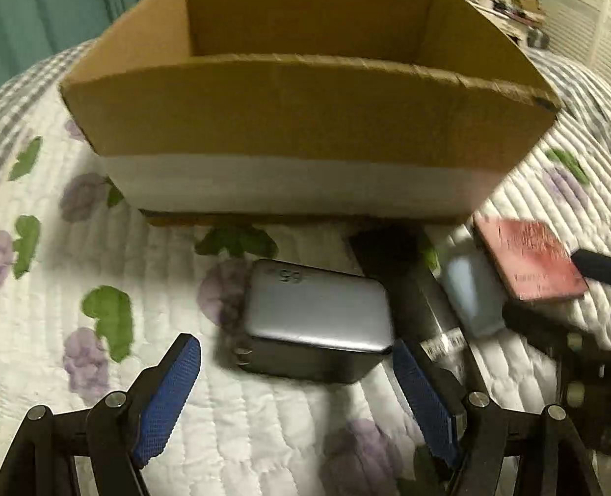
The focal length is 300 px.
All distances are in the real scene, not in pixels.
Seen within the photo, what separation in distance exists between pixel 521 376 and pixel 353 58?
11.06 inches

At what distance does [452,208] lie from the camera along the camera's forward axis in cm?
15.2

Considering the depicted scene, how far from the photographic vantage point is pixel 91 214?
0.160 m

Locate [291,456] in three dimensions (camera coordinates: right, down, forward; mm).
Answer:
(-5, 89, 107)

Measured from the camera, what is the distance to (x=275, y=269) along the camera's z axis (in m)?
0.120

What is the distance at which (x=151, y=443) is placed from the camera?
60 mm

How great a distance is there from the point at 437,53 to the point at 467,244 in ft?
0.512

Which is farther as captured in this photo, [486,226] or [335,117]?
[486,226]

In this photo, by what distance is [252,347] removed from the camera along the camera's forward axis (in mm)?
107

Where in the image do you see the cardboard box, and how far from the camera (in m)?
[306, 120], 0.098 m

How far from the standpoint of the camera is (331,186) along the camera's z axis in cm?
13.1

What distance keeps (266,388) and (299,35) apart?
0.265 m

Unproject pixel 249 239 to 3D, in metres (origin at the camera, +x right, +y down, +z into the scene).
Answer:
(-0.031, -0.005, 0.166)

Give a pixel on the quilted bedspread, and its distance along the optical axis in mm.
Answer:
(61, 267), 138 mm

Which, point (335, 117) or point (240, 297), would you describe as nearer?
point (335, 117)

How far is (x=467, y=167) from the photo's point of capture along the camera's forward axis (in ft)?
0.394

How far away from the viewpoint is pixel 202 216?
15.8 cm

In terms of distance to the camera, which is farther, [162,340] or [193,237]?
[193,237]

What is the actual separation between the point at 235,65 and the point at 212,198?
0.073 m
